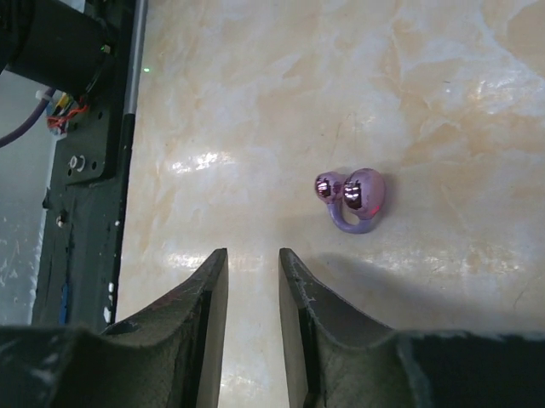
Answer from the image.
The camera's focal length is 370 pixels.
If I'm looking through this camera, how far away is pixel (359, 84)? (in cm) about 15.9 cm
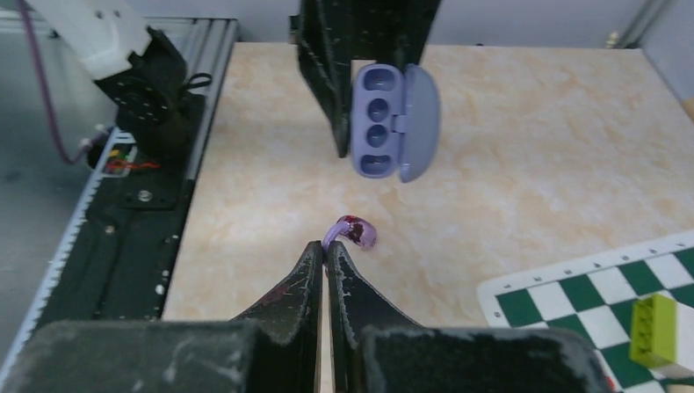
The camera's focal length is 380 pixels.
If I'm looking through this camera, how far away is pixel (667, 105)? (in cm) about 59.0 cm
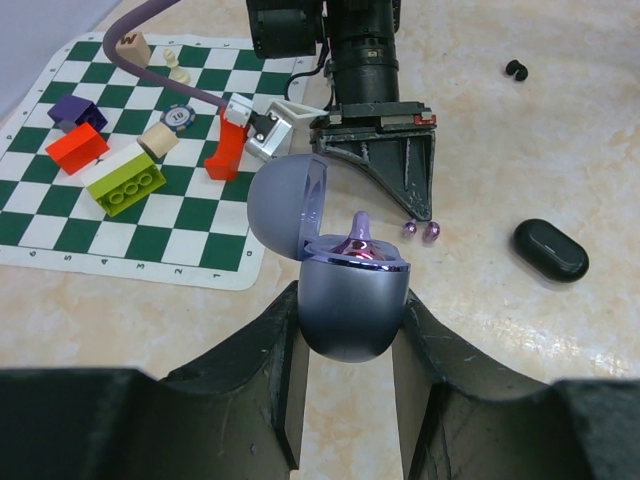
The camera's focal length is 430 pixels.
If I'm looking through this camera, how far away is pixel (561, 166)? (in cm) about 41.6 cm
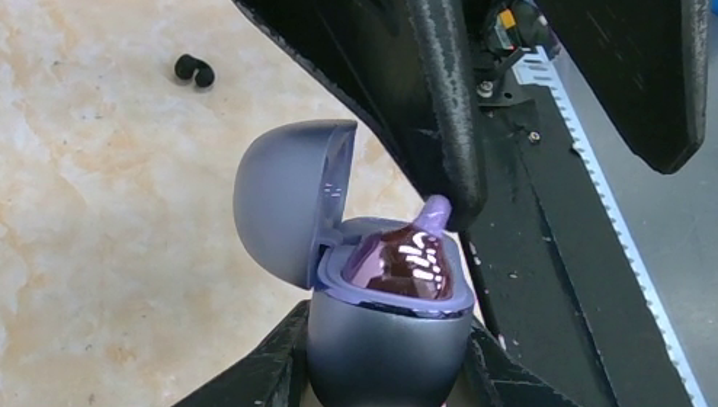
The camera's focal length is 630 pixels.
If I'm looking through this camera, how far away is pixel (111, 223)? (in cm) about 36.2 cm
